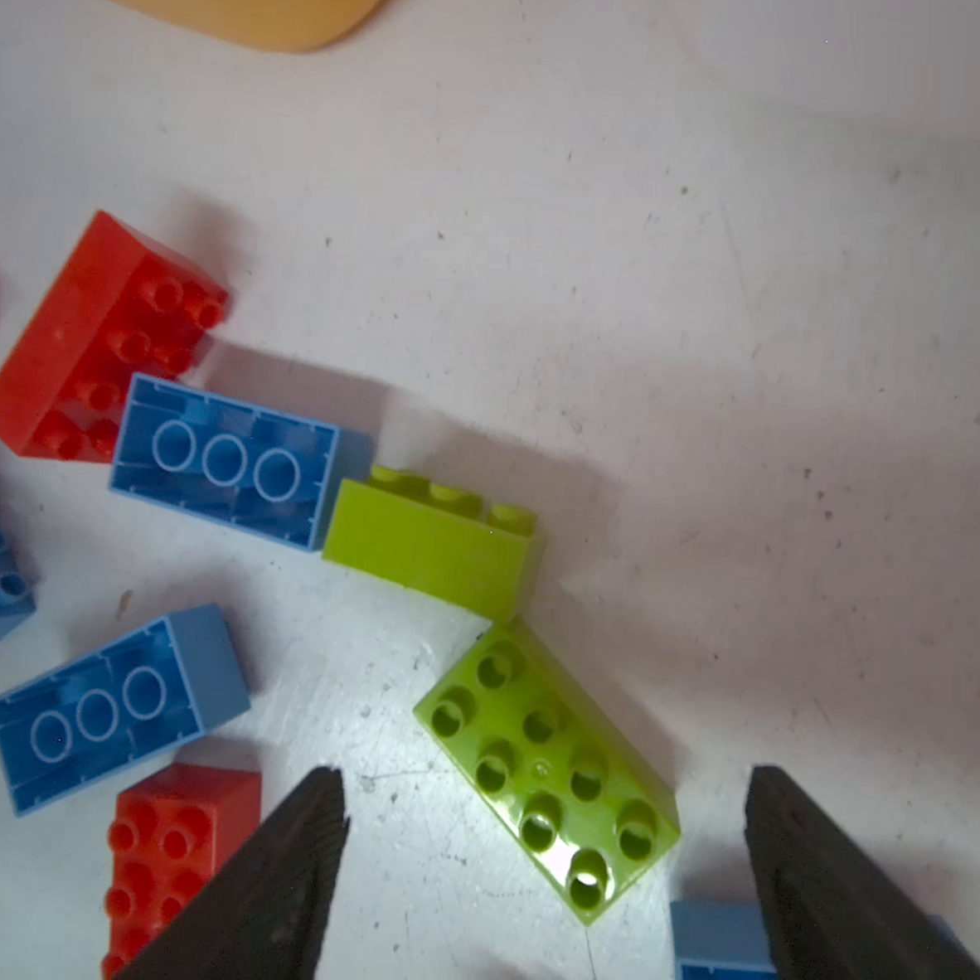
Interpolating halfway from the lime green lego at (x=577, y=795) toward the blue studded plastic brick at (x=245, y=467), is the new point to the left or right of where you started?
[A] left
[B] right
A
Which way does the lime green lego at (x=577, y=795) slide in the picture if it's pulled away from the blue studded plastic brick at (x=245, y=467), left or right?
[A] left
[B] right
B
